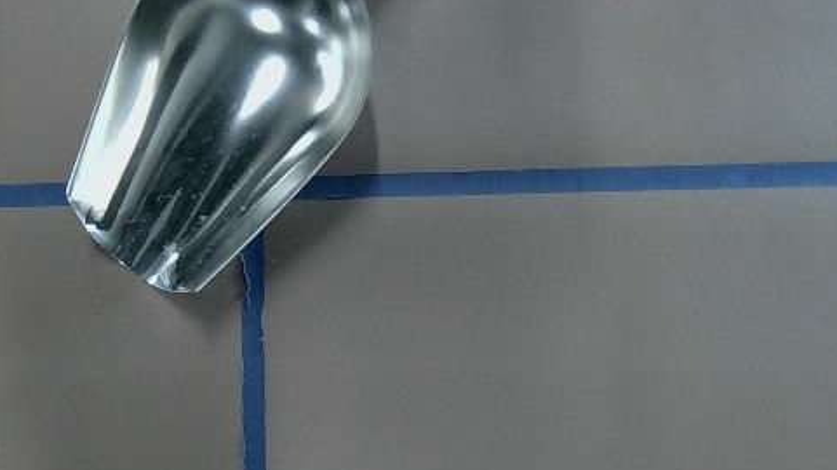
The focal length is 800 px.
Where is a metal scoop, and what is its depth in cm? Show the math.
Location: (235, 84)
Endpoints: (129, 22), (353, 120)
Apparent size = √((353 − 129)² + (120 − 22)²) = 244 px
Actual size ≈ 9.6 cm
Depth = focal length × actual size ÷ apparent size = 800 × 9.6 ÷ 244 = 31.5 cm
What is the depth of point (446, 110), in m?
0.34
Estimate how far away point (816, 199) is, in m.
0.33
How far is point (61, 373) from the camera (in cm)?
34.9
